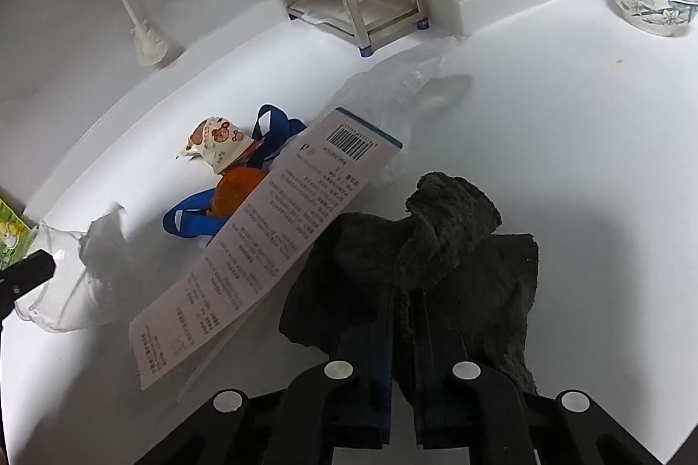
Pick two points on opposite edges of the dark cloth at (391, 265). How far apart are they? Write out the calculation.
Real span ≈ 9.7 cm
Endpoints: (311, 251), (535, 291)
Span in the image = √((535 - 311)² + (291 - 251)²) = 228 px
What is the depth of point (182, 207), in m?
0.215
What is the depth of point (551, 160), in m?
0.200
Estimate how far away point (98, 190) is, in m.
0.314
